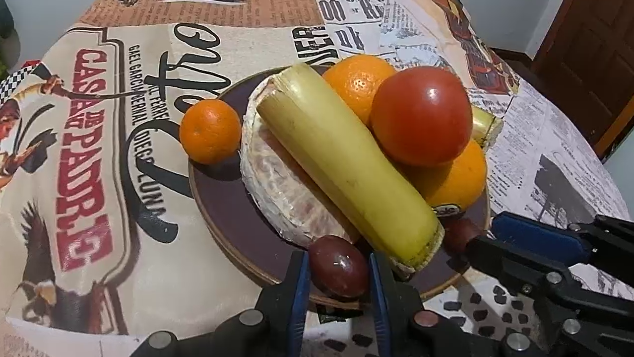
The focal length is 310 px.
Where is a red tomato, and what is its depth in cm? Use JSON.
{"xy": [420, 118], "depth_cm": 11.8}
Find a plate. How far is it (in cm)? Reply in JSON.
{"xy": [238, 226], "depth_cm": 13.8}
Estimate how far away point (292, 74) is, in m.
0.126
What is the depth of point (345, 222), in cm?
14.6
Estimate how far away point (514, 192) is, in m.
0.220
